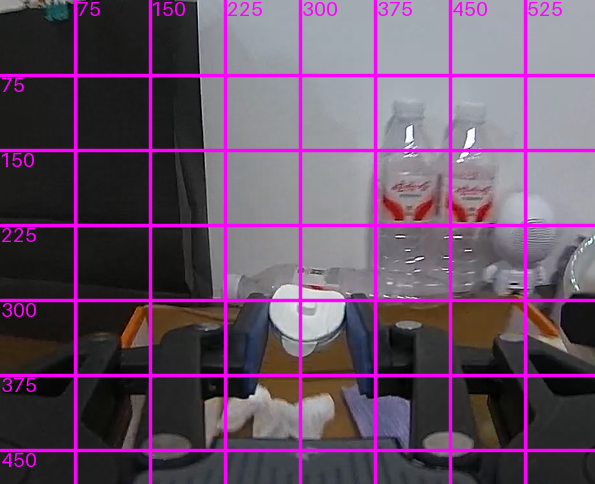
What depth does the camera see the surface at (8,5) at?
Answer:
about 15.3 in
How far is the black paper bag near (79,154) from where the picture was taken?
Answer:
about 15.3 in
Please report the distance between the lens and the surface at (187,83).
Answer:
about 16.6 in
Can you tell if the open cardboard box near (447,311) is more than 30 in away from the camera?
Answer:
no
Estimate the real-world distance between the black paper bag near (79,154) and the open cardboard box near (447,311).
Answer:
about 13.7 in
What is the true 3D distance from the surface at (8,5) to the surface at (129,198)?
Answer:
about 10.0 in
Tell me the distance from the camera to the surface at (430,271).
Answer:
about 20.0 in
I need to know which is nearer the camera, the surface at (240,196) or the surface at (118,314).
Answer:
the surface at (118,314)
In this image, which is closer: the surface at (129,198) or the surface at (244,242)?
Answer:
the surface at (129,198)
